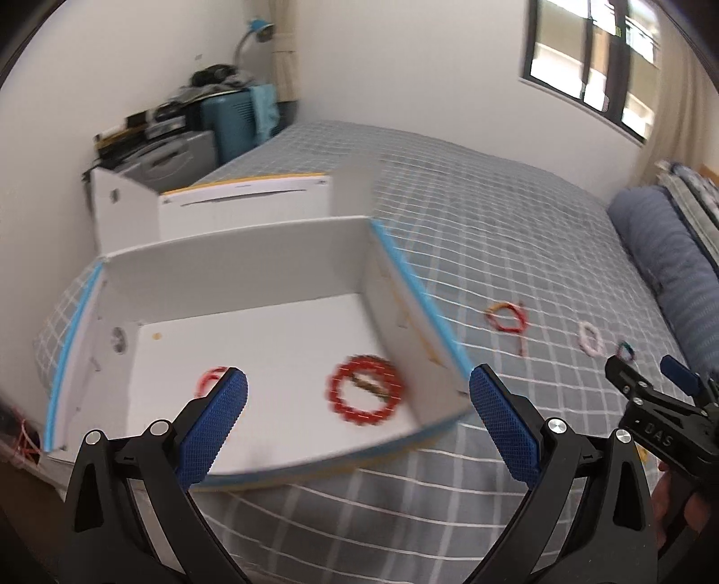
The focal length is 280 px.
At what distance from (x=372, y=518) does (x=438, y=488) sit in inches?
2.71

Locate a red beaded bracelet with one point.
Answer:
(366, 395)

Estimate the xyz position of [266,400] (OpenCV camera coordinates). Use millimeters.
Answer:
(-94, 109, 262)

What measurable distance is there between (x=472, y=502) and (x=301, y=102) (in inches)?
57.93

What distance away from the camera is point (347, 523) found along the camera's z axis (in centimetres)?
17.8

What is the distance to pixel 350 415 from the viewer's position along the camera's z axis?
25.8 centimetres

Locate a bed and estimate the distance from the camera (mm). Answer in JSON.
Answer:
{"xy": [450, 216], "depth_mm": 622}

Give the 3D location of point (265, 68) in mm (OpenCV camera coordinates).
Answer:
(-423, -1045, 901)

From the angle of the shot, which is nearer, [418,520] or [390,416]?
[418,520]

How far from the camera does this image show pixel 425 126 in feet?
3.298

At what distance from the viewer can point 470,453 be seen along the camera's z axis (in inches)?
9.22

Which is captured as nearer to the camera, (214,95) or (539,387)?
(539,387)

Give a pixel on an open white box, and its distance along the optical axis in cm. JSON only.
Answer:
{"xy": [252, 270], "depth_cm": 30.6}

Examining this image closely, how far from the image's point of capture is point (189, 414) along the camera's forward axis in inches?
2.84

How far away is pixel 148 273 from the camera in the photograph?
255 millimetres

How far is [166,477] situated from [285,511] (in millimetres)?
202

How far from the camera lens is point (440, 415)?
219 millimetres

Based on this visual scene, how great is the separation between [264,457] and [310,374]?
105 mm

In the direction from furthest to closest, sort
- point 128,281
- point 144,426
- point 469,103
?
point 469,103
point 128,281
point 144,426

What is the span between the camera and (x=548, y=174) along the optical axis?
900mm
